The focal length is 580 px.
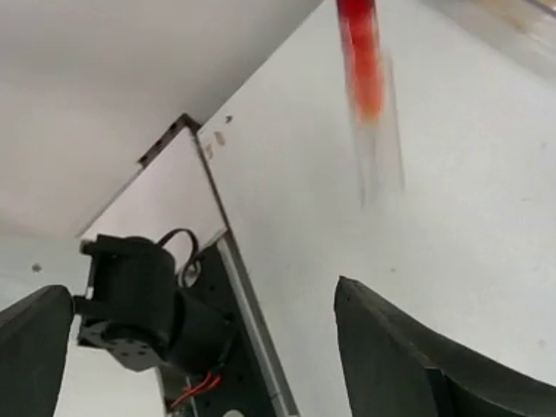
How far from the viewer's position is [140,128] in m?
0.72

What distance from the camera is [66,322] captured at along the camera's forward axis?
0.457ft

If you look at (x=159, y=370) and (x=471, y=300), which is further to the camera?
(x=159, y=370)

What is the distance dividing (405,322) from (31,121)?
0.65 meters

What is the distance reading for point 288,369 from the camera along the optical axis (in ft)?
1.48

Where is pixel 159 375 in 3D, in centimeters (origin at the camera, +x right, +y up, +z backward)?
(-11.5, -16.1, -54.8)

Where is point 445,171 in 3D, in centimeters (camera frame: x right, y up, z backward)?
(12.1, 2.7, -43.7)

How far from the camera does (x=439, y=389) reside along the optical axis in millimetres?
81

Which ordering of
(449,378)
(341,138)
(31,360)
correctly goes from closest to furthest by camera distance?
(449,378), (31,360), (341,138)

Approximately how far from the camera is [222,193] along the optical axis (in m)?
0.61

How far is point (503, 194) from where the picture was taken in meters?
0.40

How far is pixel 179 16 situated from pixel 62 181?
26.2 centimetres

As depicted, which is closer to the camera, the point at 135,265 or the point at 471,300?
the point at 471,300

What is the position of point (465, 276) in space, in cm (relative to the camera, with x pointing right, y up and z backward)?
(12.2, -4.5, -38.9)

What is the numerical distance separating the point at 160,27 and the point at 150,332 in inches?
14.79

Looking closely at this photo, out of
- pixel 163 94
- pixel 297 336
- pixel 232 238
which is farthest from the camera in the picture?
pixel 163 94

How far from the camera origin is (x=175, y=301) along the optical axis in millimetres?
445

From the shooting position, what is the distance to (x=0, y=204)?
723 millimetres

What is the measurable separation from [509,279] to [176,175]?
1.345ft

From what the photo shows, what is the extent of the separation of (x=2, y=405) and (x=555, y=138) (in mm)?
380

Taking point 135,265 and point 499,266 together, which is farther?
point 135,265

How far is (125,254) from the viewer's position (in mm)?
418

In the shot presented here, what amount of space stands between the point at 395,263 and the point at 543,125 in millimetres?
134
